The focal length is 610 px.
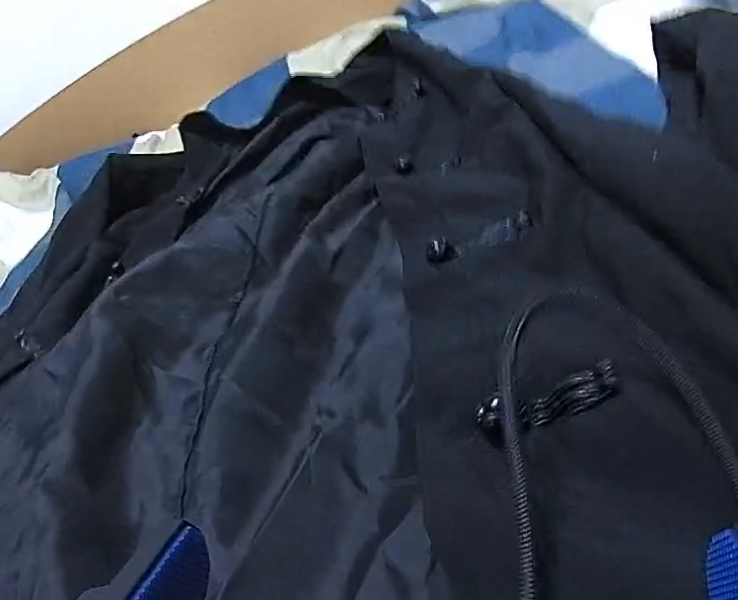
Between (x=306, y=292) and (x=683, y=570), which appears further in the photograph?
(x=306, y=292)

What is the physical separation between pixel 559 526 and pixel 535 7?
612mm

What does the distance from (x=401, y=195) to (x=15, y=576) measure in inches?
10.04

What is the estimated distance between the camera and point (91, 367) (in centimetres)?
25.3

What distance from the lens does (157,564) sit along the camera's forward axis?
0.09m

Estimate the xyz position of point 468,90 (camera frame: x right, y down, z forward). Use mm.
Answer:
(65, -145, 395)

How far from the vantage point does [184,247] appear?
0.34 metres

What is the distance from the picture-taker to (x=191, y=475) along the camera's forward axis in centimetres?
20.6

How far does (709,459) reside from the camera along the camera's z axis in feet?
0.41

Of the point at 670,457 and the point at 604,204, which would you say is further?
the point at 604,204

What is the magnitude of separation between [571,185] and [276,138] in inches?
14.92

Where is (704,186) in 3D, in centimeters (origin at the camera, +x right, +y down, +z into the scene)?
(9.6, -3.5, 15.5)

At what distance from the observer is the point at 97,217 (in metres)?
0.56

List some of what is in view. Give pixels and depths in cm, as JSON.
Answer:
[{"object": "black jacket", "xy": [350, 380], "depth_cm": 23.1}]

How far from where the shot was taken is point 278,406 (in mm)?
227

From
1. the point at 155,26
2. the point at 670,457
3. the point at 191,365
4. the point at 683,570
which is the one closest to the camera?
the point at 683,570

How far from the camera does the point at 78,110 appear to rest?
42.64 inches

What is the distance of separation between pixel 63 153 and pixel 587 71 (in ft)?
3.56
